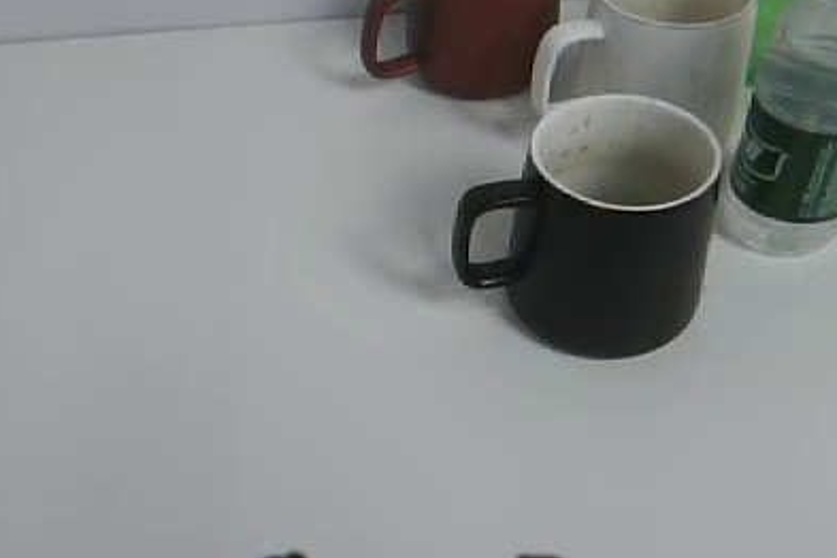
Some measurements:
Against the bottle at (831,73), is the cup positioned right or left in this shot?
Left.
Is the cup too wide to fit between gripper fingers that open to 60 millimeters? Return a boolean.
True
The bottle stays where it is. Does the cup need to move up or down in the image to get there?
Up.
